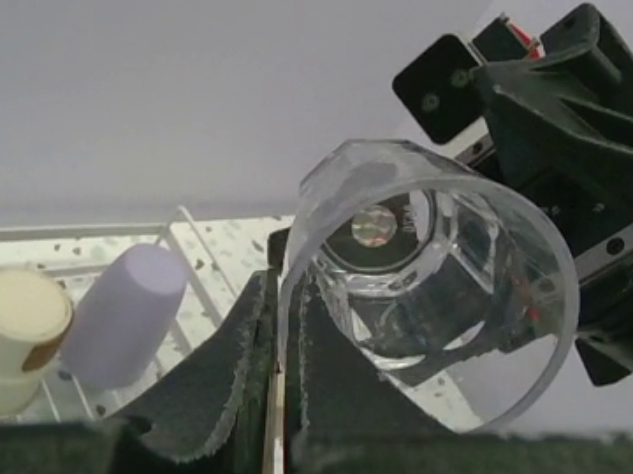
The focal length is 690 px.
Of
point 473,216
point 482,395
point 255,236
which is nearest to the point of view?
point 482,395

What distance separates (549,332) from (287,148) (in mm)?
758

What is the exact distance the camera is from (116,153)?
2.375ft

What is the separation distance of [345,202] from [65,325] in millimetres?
387

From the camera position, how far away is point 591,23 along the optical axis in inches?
9.27

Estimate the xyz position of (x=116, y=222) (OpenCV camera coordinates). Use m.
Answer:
(-0.229, -0.018, 0.794)

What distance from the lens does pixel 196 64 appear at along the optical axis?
691mm

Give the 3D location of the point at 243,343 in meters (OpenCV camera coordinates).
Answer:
(-0.011, 0.016, 0.104)

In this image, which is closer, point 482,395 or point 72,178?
point 482,395

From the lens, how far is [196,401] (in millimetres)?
84

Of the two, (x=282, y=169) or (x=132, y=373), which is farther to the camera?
(x=282, y=169)

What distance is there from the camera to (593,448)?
0.034m

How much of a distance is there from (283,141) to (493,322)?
2.386 ft

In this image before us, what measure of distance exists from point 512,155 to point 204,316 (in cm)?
55.1

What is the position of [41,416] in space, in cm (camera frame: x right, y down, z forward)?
(-22.1, 14.3, 56.7)

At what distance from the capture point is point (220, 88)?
738mm

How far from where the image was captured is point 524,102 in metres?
0.167

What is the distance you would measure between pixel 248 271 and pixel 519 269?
0.700 metres

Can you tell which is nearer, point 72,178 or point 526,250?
point 526,250

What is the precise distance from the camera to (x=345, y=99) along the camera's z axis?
883 mm

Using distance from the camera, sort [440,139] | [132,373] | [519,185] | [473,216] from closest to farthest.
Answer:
[473,216], [519,185], [440,139], [132,373]

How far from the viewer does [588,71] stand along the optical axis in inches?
8.63

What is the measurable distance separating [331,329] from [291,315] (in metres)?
0.013
